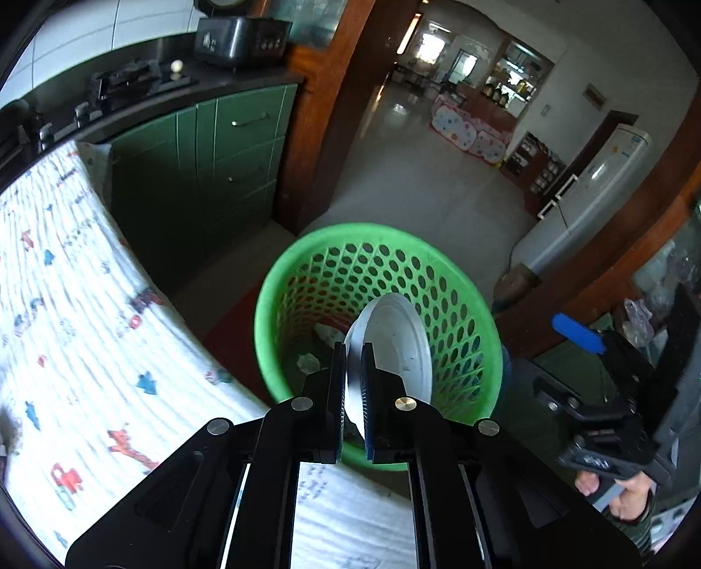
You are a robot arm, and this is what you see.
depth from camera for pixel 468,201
2209 mm

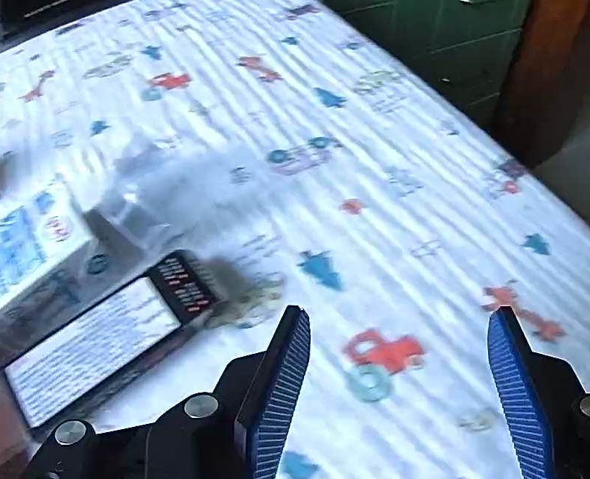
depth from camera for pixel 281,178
300 mm

